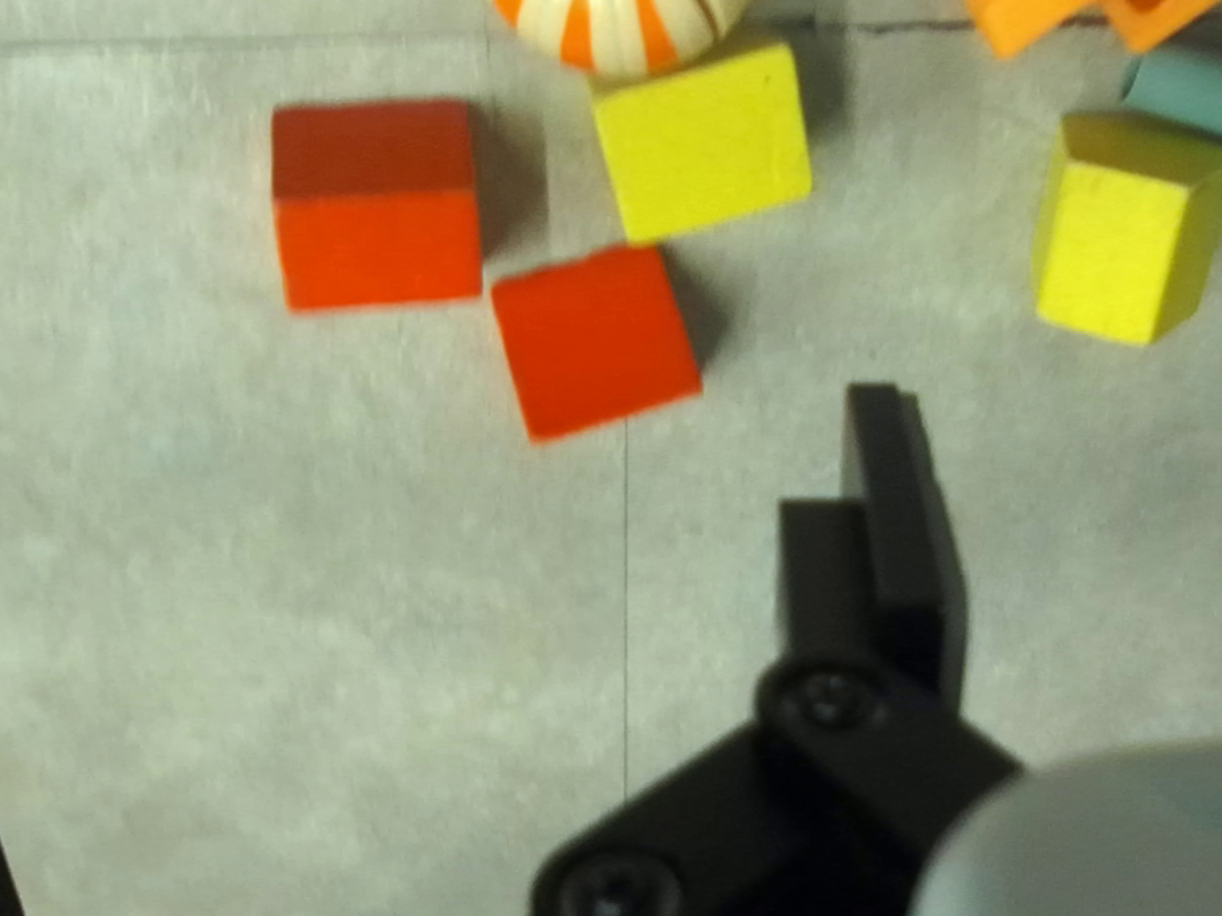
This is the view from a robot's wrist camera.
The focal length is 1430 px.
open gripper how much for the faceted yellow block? approx. 41 mm
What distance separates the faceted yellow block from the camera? approx. 314 mm
